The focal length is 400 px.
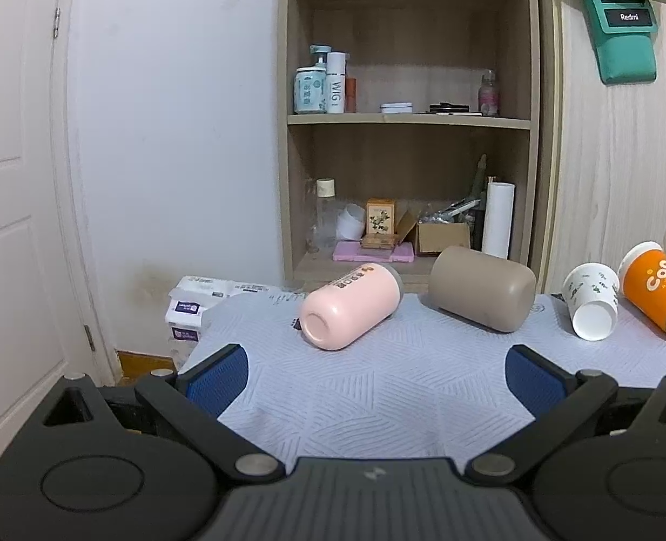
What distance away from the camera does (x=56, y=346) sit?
3.643 ft

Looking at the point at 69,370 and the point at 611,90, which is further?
the point at 69,370

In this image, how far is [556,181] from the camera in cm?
62.8

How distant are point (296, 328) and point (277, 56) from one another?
0.529 meters

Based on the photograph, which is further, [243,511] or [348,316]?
[348,316]

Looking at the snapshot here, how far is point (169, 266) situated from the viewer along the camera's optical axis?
1273 millimetres

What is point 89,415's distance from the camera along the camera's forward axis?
3.00 inches

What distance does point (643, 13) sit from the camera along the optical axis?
436mm

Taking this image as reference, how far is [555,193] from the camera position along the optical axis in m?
0.638

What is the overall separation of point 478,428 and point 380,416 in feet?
0.252

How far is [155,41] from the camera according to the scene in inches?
39.48

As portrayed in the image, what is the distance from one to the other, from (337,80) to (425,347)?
0.565 metres

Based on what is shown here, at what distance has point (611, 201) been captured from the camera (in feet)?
2.021

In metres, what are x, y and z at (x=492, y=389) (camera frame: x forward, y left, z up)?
(0.318, -0.136, -0.104)

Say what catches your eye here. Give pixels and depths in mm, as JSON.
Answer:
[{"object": "pale blue-grey patterned cloth", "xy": [394, 379], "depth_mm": 342}, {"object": "taupe cup", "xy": [481, 288], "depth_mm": 400}, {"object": "pink cup", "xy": [348, 304], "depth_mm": 376}]

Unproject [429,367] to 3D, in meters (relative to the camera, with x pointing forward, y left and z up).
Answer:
(0.356, -0.088, -0.090)

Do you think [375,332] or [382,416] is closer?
[382,416]

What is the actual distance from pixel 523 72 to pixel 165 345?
1.411m
